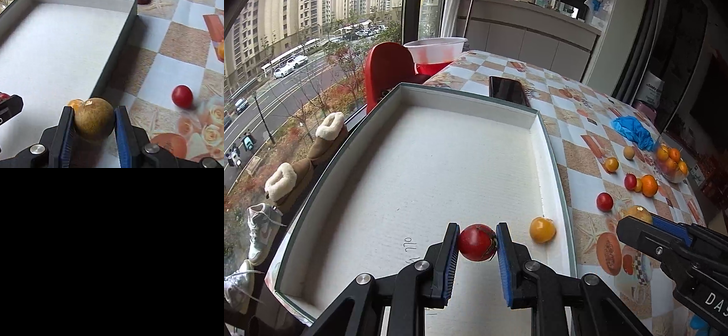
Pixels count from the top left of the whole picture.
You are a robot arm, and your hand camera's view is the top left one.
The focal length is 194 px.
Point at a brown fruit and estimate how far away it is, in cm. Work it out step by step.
Location: (94, 118)
Opposite edges: (90, 98), (93, 140)
Size in the image = √((93 − 90)² + (140 − 98)²) = 42 px
True size ≈ 2.5 cm
Depth = focal length × true size / size in the image = 194 × 2.5 / 42 = 11.5 cm
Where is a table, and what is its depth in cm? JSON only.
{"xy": [177, 50], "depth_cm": 22.8}
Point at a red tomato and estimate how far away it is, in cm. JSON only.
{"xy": [182, 96], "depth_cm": 17.1}
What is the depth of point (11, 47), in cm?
28.3
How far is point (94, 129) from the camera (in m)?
0.108
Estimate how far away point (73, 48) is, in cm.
25.8
